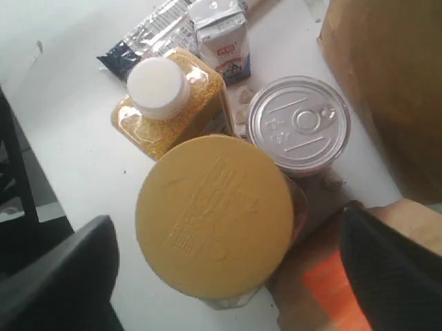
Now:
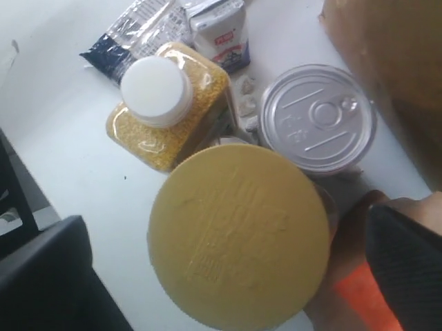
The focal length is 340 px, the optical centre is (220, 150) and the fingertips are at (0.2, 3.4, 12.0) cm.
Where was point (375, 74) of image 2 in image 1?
[359, 91]
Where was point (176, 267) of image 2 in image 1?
[157, 238]
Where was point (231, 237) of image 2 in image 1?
[207, 215]
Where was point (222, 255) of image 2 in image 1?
[198, 230]
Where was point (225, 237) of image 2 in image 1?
[202, 215]
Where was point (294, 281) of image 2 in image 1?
[258, 256]
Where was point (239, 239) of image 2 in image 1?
[215, 217]
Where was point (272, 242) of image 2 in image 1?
[243, 222]
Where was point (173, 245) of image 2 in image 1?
[156, 219]
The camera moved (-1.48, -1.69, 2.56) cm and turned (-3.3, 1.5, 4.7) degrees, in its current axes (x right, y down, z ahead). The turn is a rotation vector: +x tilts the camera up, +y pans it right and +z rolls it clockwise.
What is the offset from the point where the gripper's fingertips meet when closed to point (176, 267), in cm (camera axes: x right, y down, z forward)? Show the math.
Match in image 1: (157, 238)
Lens distortion: small
Without the rotation = (157, 238) rotated by (3.3, -1.5, -4.7) degrees = (155, 223)
Parallax in y = 223 - 267 = -44 px
Pixels from centre = 223 - 150 = 73 px
Depth = (focal length · move down - pixels from centre · move ahead) / parallax = (340 · (-1.69) - 73 · 2.56) / (-44) = (-574.6 - 186.88) / (-44) = -761.48 / (-44) = 17.3 cm
Right of the camera = (x - centre x) · depth / focal length = (176 - 220) · 17.3 / 340 = -2.2 cm
Down from the camera = (y - centre y) · depth / focal length = (267 - 150) · 17.3 / 340 = 6.0 cm
From the fingertips = (right, down, depth) - fingertips = (-2.2, 6.0, 17.3) - (0.2, 3.4, 12.0) = (-2.4, 2.6, 5.3) cm
Between the fingers? no
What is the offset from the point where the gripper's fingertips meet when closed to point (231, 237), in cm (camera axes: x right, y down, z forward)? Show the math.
Match in image 1: (207, 215)
Lens distortion: small
Without the rotation = (207, 215) rotated by (3.3, -1.5, -4.7) degrees = (203, 196)
Parallax in y = 196 - 237 = -41 px
Pixels from centre = 196 - 150 = 46 px
Depth = (focal length · move down - pixels from centre · move ahead) / parallax = (340 · (-1.69) - 46 · 2.56) / (-41) = (-574.6 - 117.76) / (-41) = -692.36 / (-41) = 16.9 cm
Right of the camera = (x - centre x) · depth / focal length = (231 - 220) · 16.9 / 340 = 0.5 cm
Down from the camera = (y - centre y) · depth / focal length = (237 - 150) · 16.9 / 340 = 4.3 cm
From the fingertips = (right, down, depth) - fingertips = (0.5, 4.3, 16.9) - (0.2, 3.4, 12.0) = (0.3, 0.9, 4.9) cm
Between the fingers? no
